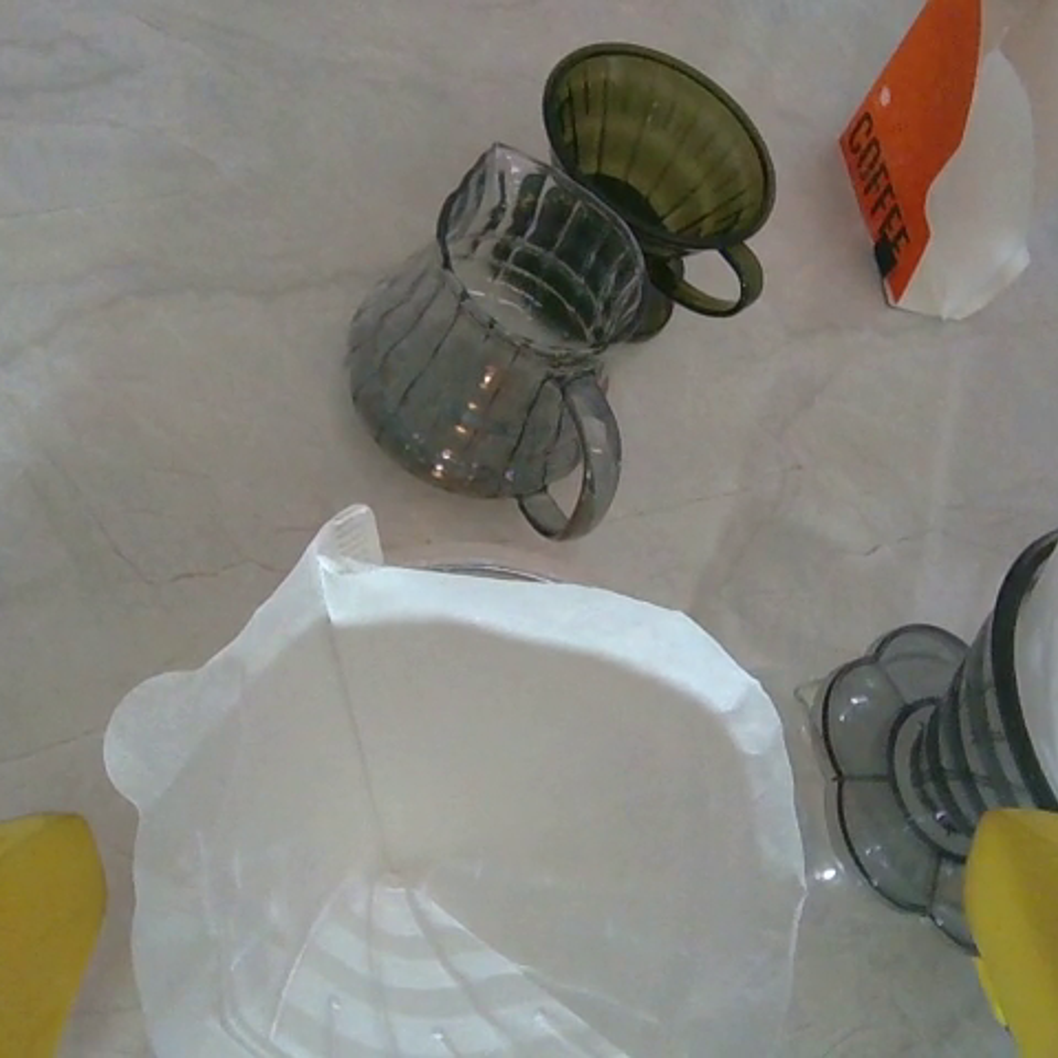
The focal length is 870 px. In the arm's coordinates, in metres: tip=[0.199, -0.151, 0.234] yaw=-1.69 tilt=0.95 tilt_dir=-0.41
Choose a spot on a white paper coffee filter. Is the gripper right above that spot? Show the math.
White paper coffee filter: at (461, 814)
Spot straight below the gripper: (351, 896)
Error right in the image ~ 0.023 m
Error up in the image ~ 0.017 m
Image right, in the arm's axes = (cos(yaw), sin(yaw)) = (cos(-1.69), sin(-1.69)) = (-0.119, -0.993)
Image up, in the arm's axes = (-sin(yaw), cos(yaw)) = (0.993, -0.119)
Move = error right * image right + error up * image up = 0.023 * (-0.119, -0.993) + 0.017 * (0.993, -0.119) = (0.014, -0.025) m
Target = tip + move = (0.199, -0.151) + (0.014, -0.025) = (0.213, -0.176) m
Distance to move = sqrt(0.014**2 + (-0.025)**2) = 0.029 m
Lined up (within 0.02 m)? 0.029 >= 0.02, so no
